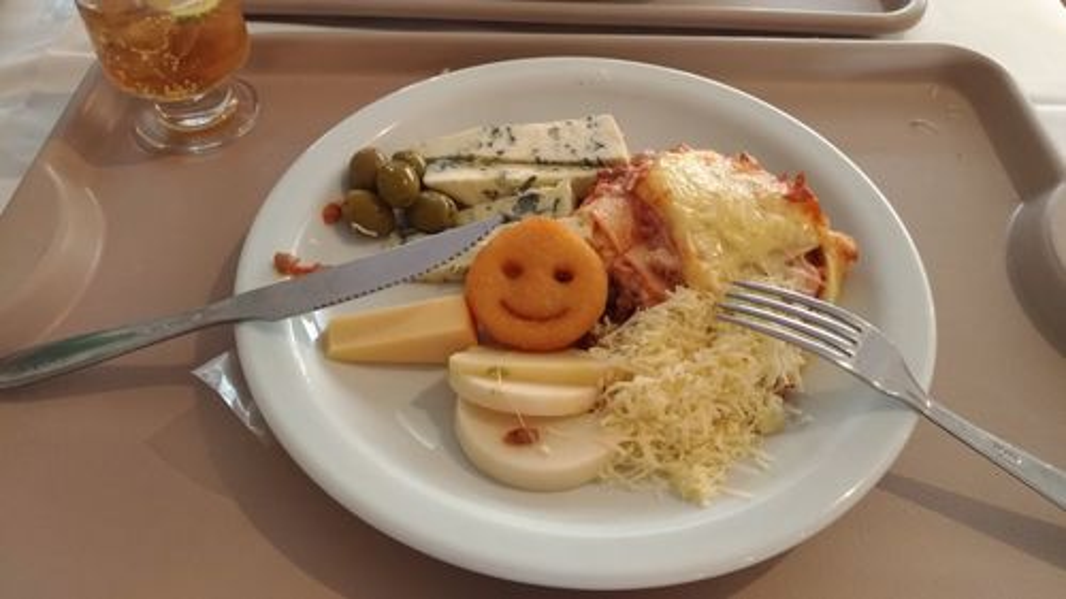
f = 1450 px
To grasp the shredded cheese pile at column 691, row 395, what opening width is needed?
A: 2.5 cm B: 6.8 cm C: 3.5 cm D: 4.9 cm
Answer: B
How long is it, the cheese with blue veins at column 536, row 143?
A: 5.1 cm B: 9.1 cm C: 16.0 cm D: 2.9 cm
Answer: B
How wide must the gripper open to fit around the white plate at column 416, row 403?
A: 11.6 cm B: 24.6 cm C: 5.5 cm D: 52.0 cm
Answer: B
What gripper opening do I need for the smiley face potato croquette at column 538, row 286?
A: 11.9 cm B: 7.9 cm C: 5.2 cm
Answer: C
